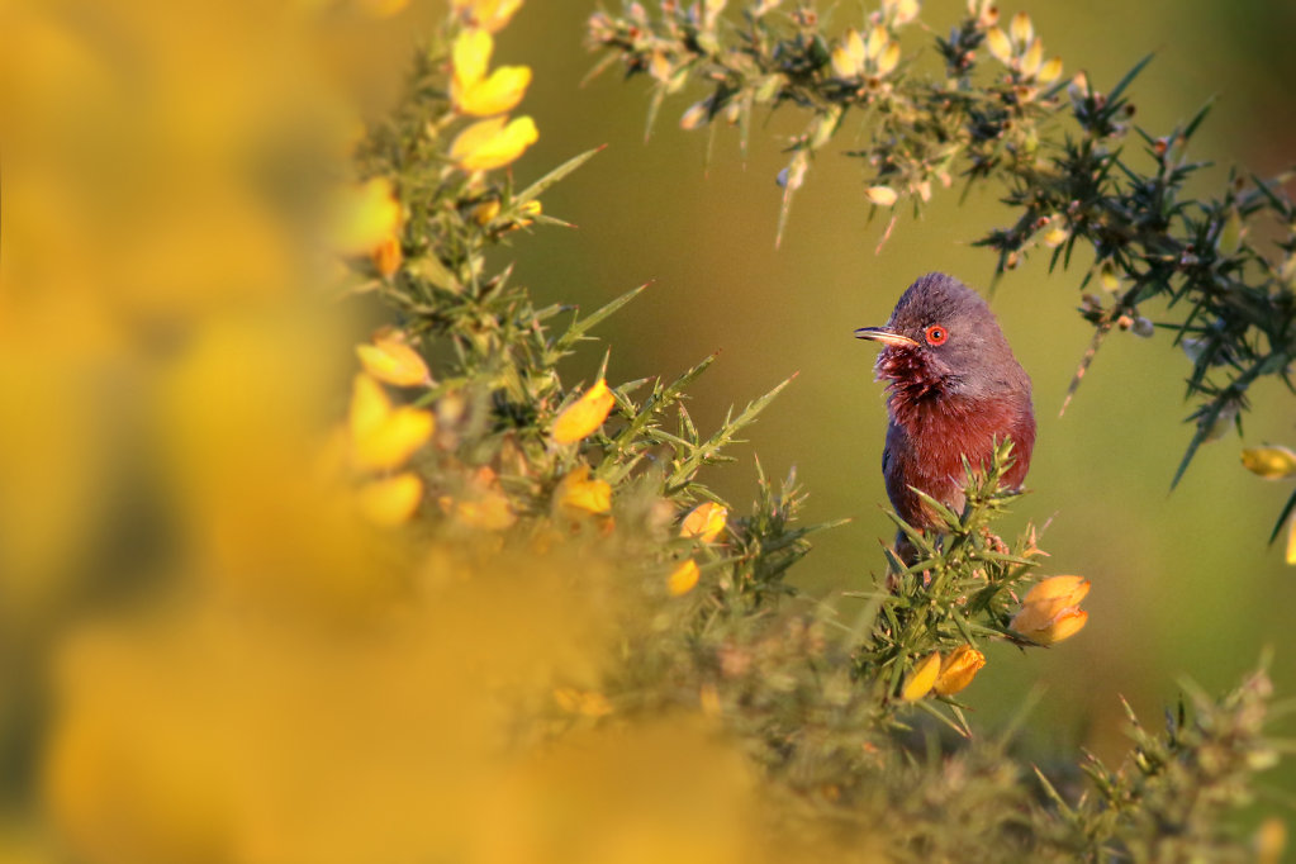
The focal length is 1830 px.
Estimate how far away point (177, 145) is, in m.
0.378
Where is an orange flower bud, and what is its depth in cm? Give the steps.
Location: (1053, 611)
Edges: (1021, 635), (1087, 580)
Apparent span = √((1087 - 1021)² + (635 - 580)²) = 86 px
True span ≈ 2.2 cm
Depth = focal length · true span / apparent span = 1830 · 2.2 / 86 = 46.8 cm
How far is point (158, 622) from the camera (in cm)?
36.8
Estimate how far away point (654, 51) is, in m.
0.468
